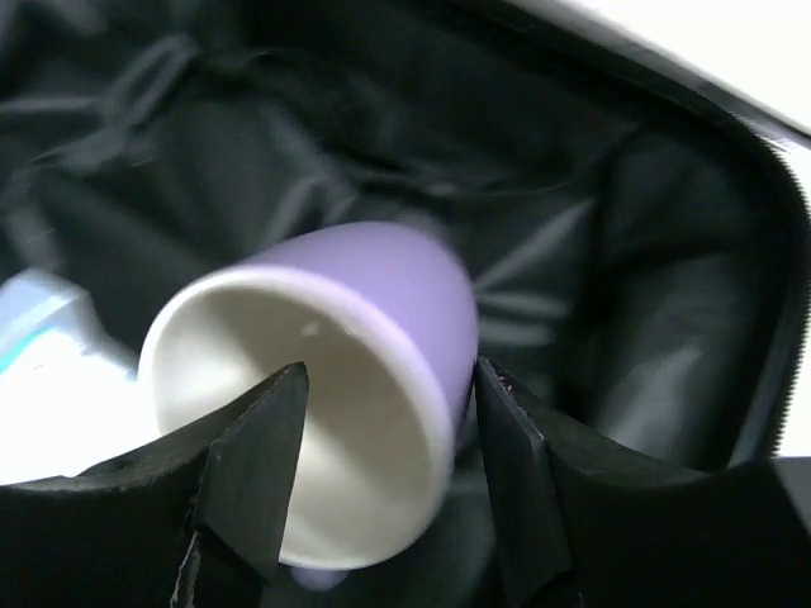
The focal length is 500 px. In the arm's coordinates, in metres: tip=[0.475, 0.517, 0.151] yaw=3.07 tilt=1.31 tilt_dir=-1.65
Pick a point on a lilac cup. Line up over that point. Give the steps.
Lilac cup: at (368, 455)
Where the gripper would land: (390, 372)
Error right in the image ≈ -0.008 m
Error up in the image ≈ -0.020 m
Image right, in the arm's axes = (cos(yaw), sin(yaw)) = (cos(3.07), sin(3.07)) = (-0.997, 0.072)
Image up, in the arm's axes = (-sin(yaw), cos(yaw)) = (-0.072, -0.997)
Move = error right * image right + error up * image up = -0.008 * (-0.997, 0.072) + (-0.020) * (-0.072, -0.997) = (0.009, 0.019) m
New position = tip + move = (0.475, 0.517) + (0.009, 0.019) = (0.484, 0.536) m
Distance to move = sqrt(0.009^2 + 0.019^2) = 0.021 m
Lined up before the move (within 0.02 m)? 0.021 >= 0.02, so no
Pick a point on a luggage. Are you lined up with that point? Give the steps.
Luggage: at (626, 227)
Where the gripper would land: (390, 372)
Error right in the image ≈ 0.107 m
Error up in the image ≈ 0.084 m
Image right, in the arm's axes = (cos(yaw), sin(yaw)) = (cos(3.07), sin(3.07)) = (-0.997, 0.072)
Image up, in the arm's axes = (-sin(yaw), cos(yaw)) = (-0.072, -0.997)
Move = error right * image right + error up * image up = 0.107 * (-0.997, 0.072) + 0.084 * (-0.072, -0.997) = (-0.113, -0.076) m
New position = tip + move = (0.475, 0.517) + (-0.113, -0.076) = (0.362, 0.441) m
Distance to move = sqrt((-0.113)^2 + (-0.076)^2) = 0.136 m
Lined up (within 0.02 m)? 0.136 >= 0.02, so no
